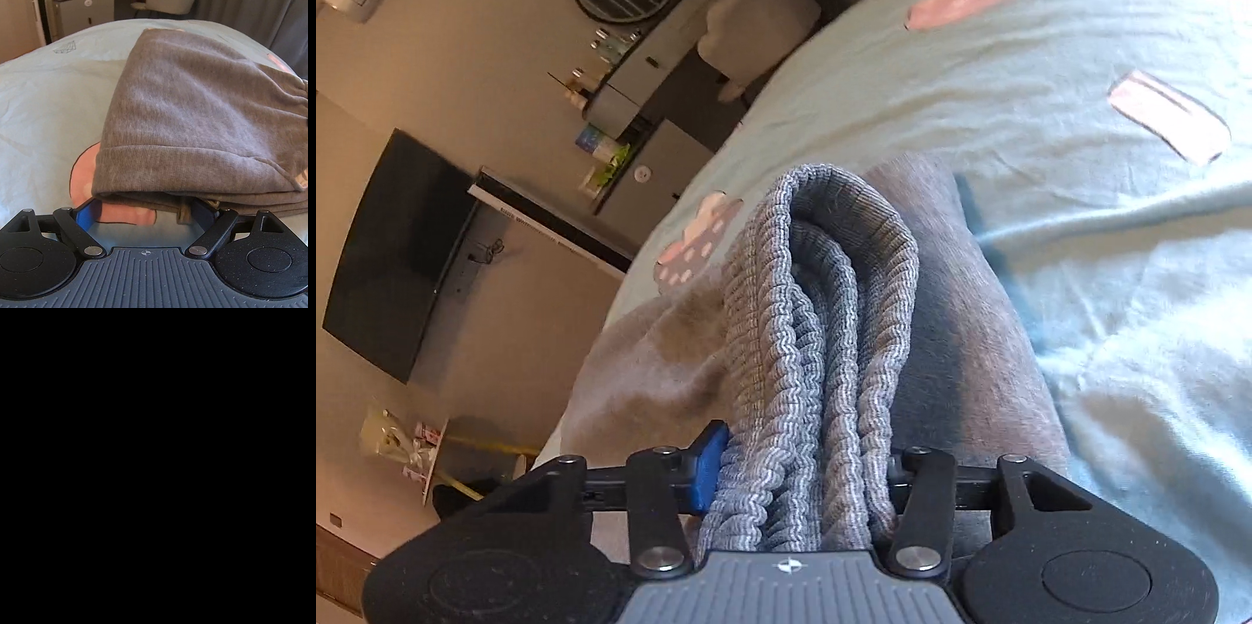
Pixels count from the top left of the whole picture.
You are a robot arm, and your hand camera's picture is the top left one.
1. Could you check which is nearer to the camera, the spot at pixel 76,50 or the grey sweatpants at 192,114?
grey sweatpants at 192,114
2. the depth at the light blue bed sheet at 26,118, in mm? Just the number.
192
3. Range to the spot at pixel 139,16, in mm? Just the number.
1248
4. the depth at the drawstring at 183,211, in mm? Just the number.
144
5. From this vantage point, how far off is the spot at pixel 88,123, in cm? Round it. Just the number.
20
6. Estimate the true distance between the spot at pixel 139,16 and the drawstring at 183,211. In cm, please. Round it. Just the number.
170
